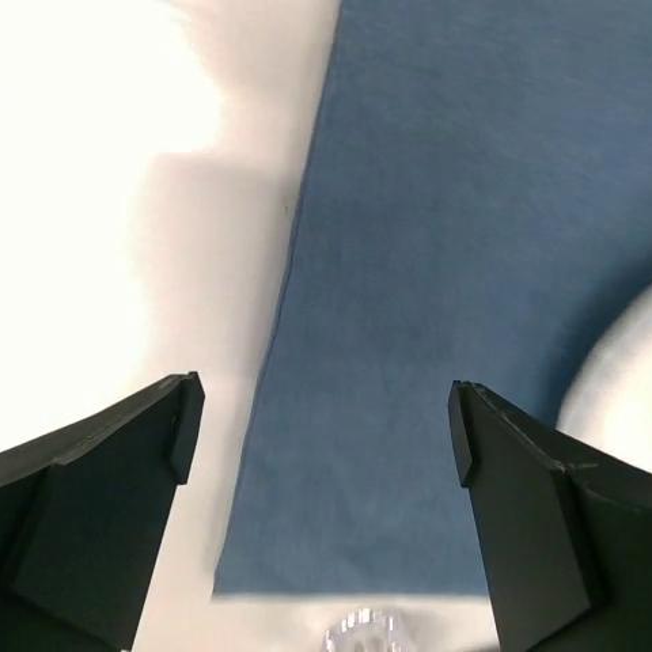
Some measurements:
how far forward along the tool axis is the cloth at (520, 162) relative to the finger tips 132 millimetres
If you want to line up with the cloth at (520, 162), is it a left or a right move? Right
